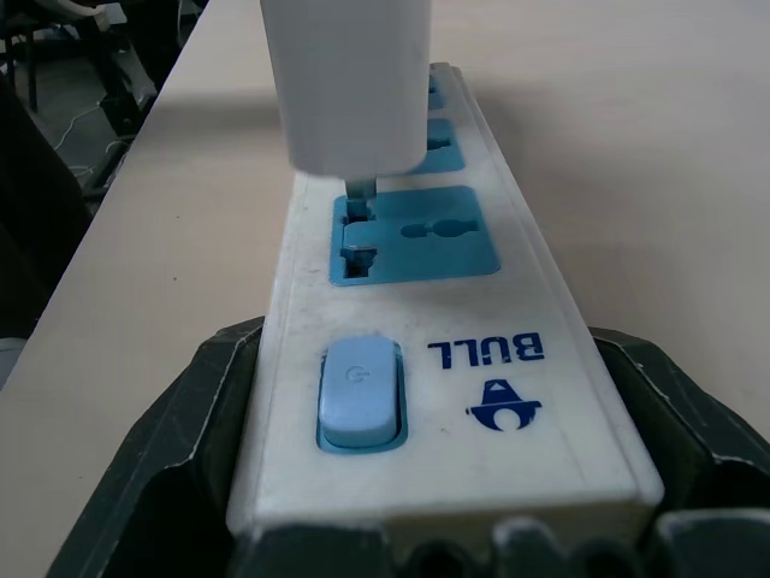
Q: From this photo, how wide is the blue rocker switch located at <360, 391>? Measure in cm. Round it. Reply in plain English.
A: About 1 centimetre, judging by the image.
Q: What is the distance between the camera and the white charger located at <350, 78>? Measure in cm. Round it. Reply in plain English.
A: I'd estimate 7 centimetres.
